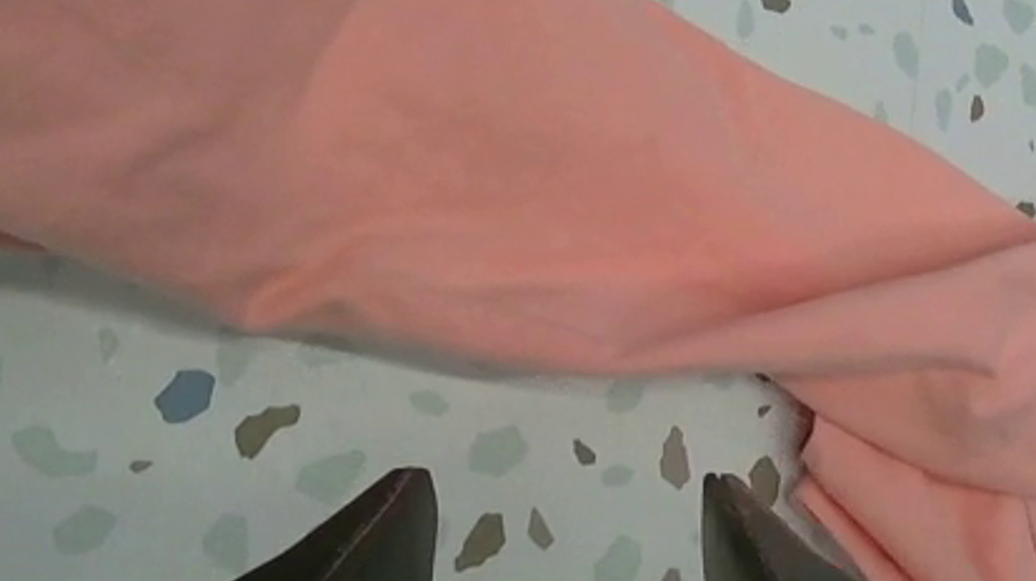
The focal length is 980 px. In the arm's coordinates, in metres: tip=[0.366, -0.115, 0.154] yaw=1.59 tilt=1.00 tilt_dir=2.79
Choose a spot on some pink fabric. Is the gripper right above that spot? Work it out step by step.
Pink fabric: pixel (198, 36)
Spot straight below the gripper: (326, 445)
Gap right in the image ~ -0.043 m
Gap up in the image ~ 0.093 m
Image right, in the arm's axes = (cos(yaw), sin(yaw)) = (cos(1.59), sin(1.59)) = (-0.019, 1.000)
Image up, in the arm's axes = (-sin(yaw), cos(yaw)) = (-1.000, -0.019)
Move = gap right * image right + gap up * image up = -0.043 * (-0.019, 1.000) + 0.093 * (-1.000, -0.019) = (-0.092, -0.045) m
Goal = tip + move = (0.366, -0.115) + (-0.092, -0.045) = (0.274, -0.160) m
Length of the move = sqrt((-0.092)**2 + (-0.045)**2) = 0.102 m
Lined up (within 0.02 m)? 0.102 >= 0.02, so no
